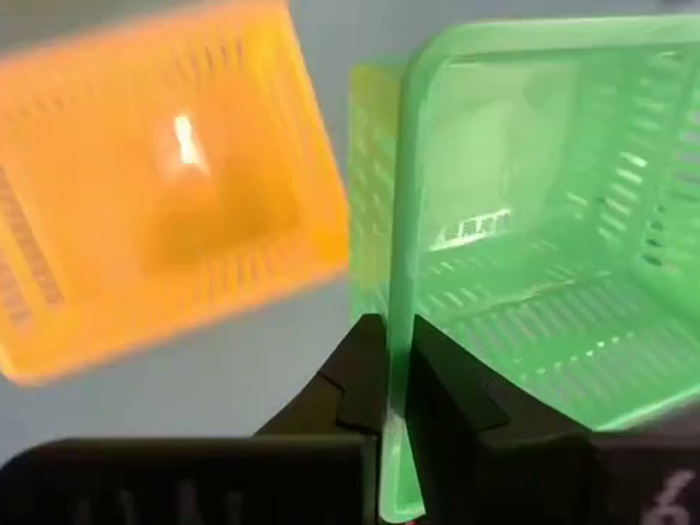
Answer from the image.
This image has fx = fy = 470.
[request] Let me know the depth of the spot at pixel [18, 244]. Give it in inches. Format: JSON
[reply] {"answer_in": 7.9}
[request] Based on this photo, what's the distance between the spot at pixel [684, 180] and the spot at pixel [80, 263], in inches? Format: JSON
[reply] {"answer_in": 10.4}
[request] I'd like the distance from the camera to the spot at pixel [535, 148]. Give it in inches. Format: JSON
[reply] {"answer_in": 6.8}
